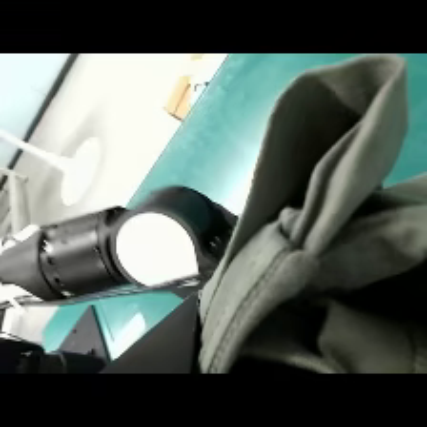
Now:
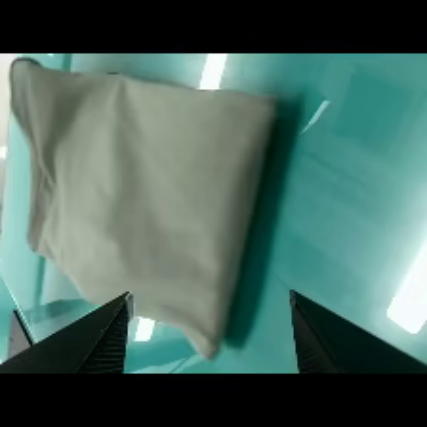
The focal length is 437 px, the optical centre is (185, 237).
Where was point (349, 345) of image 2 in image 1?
on the gripper
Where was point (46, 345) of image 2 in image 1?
on the gripper
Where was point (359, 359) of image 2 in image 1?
on the gripper
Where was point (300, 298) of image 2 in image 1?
on the gripper
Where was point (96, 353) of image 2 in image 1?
on the gripper
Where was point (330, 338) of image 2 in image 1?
on the gripper
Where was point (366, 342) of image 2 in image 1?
on the gripper
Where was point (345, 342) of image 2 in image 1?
on the gripper
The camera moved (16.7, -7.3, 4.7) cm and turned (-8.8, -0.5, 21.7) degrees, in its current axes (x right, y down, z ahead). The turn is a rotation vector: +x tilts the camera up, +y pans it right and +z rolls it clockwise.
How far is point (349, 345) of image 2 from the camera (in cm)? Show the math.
In image 1: it moves with the camera, so can't triangulate
Depth by eye ≈ 11.8 cm
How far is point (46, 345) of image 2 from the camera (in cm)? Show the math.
In image 1: it moves with the camera, so can't triangulate
Depth by eye ≈ 12.1 cm
